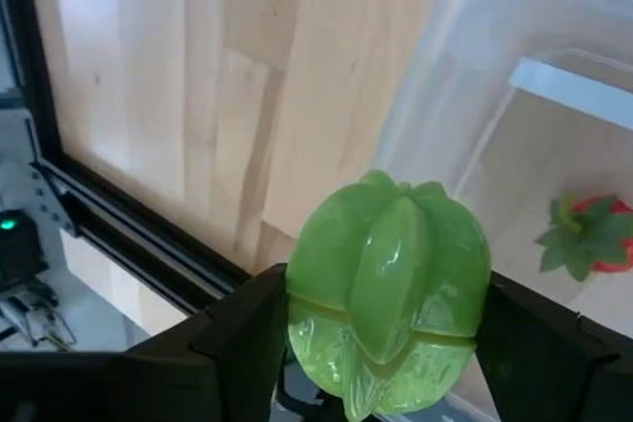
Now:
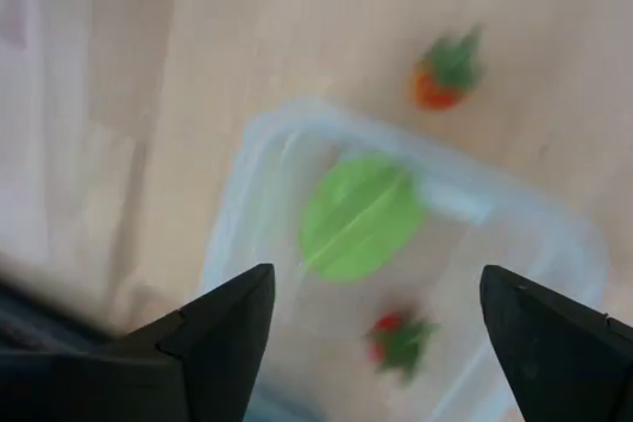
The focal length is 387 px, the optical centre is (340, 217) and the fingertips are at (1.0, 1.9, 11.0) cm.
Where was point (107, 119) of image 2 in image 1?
[242, 44]
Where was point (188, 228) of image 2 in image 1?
[317, 166]
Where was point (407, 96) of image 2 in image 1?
out of view
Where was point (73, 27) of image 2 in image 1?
out of view
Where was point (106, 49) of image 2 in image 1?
out of view
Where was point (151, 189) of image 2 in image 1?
[283, 122]
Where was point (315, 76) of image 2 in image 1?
out of view
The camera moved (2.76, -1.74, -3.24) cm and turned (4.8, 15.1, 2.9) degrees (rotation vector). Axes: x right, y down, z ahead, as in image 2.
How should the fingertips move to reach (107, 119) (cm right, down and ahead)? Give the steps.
Match in image 1: (242, 44)
Lens distortion: small
Corrected for the turn = (242, 44) rotated by (-4.8, -15.1, -2.9) degrees = (120, 73)
Parallax in y = 73 - 119 = -46 px
Pixels from centre = 73 - 217 = -144 px
Depth = (focal length × move down - pixels from centre × move ahead) / parallax = (387 × (-1.74) - (-144) × (-3.24)) / (-46) = (-673.38 - 466.56) / (-46) = -1139.94 / (-46) = 24.8 cm
Right of the camera ≈ -15.1 cm
Down from the camera ≈ -6.4 cm
From the fingertips = (right, down, depth) - fingertips = (-15.1, -6.4, 24.8) - (1.0, 1.9, 11.0) = (-16.1, -8.3, 13.8) cm
Would the fingertips close on that exact spot? no
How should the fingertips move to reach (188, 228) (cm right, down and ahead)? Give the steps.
Match in image 1: (317, 166)
Lens distortion: small
Corrected for the turn = (317, 166) rotated by (-4.8, -15.1, -2.9) degrees = (209, 201)
Parallax in y = 201 - 228 = -27 px
Pixels from centre = 201 - 217 = -16 px
Depth = (focal length × move down - pixels from centre × move ahead) / parallax = (387 × (-1.74) - (-16) × (-3.24)) / (-27) = (-673.38 - 51.84) / (-27) = -725.22 / (-27) = 26.9 cm
Right of the camera = (x - centre x) × depth / focal length = (188 - 340) × 26.9 / 387 = -10.6 cm
Down from the camera = (y - centre y) × depth / focal length = (228 - 217) × 26.9 / 387 = 0.8 cm
From the fingertips = (right, down, depth) - fingertips = (-10.6, 0.8, 26.9) - (1.0, 1.9, 11.0) = (-11.6, -1.1, 15.9) cm
Would the fingertips close on that exact spot? no
